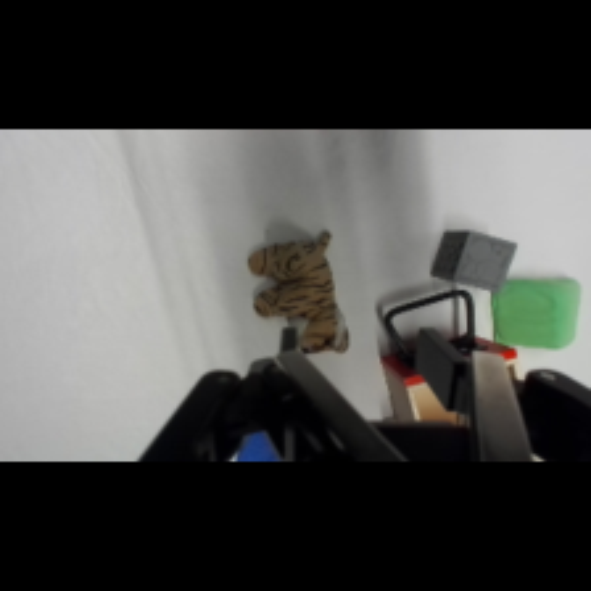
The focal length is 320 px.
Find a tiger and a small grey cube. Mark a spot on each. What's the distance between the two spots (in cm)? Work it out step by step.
Tiger: at (302, 294), depth ≈ 33.0 cm
Small grey cube: at (473, 257), depth ≈ 33.9 cm
Gap across the image ≈ 18.7 cm
Depth gap = 33.9 - 33.0 = 0.9 cm
Straight-line distance = √(gap across the image² + depth gap²) = √(18.7² + 0.9²) = 18.7 cm
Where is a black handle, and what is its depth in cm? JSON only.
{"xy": [428, 315], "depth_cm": 39.9}
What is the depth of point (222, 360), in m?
0.396
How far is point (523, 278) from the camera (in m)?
0.398
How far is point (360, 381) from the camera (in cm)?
41.1
